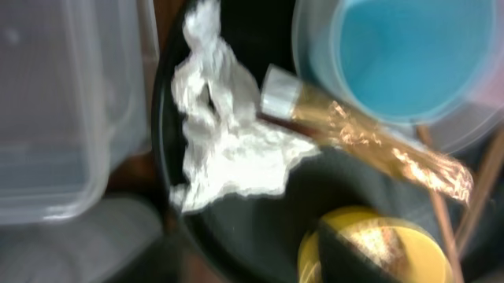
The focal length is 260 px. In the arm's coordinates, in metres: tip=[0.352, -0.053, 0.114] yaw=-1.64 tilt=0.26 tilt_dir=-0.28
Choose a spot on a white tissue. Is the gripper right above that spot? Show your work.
White tissue: at (244, 152)
Where the gripper would land: (244, 160)
Offset right in the picture ~ 0.001 m
Offset up in the picture ~ 0.007 m
Picture right, in the arm's axes = (cos(yaw), sin(yaw)) = (cos(-1.64), sin(-1.64)) = (-0.069, -0.998)
Picture up, in the arm's axes = (-sin(yaw), cos(yaw)) = (0.998, -0.069)
Move = offset right * picture right + offset up * picture up = 0.001 * (-0.069, -0.998) + 0.007 * (0.998, -0.069) = (0.007, -0.001) m
Goal = tip + move = (0.352, -0.053) + (0.007, -0.001) = (0.359, -0.054) m
Distance to move = sqrt(0.007**2 + (-0.001)**2) = 0.007 m
Lined up (within 0.02 m)? 0.007 < 0.02, so yes
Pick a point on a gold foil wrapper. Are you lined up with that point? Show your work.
Gold foil wrapper: at (347, 130)
Where the gripper would land: (244, 160)
Offset right in the picture ~ 0.067 m
Offset up in the picture ~ 0.027 m
Picture right, in the arm's axes = (cos(yaw), sin(yaw)) = (cos(-1.64), sin(-1.64)) = (-0.069, -0.998)
Picture up, in the arm's axes = (-sin(yaw), cos(yaw)) = (0.998, -0.069)
Move = offset right * picture right + offset up * picture up = 0.067 * (-0.069, -0.998) + 0.027 * (0.998, -0.069) = (0.022, -0.069) m
Goal = tip + move = (0.352, -0.053) + (0.022, -0.069) = (0.374, -0.122) m
Distance to move = sqrt(0.022**2 + (-0.069)**2) = 0.072 m
Lined up (within 0.02 m)? 0.072 >= 0.02, so no
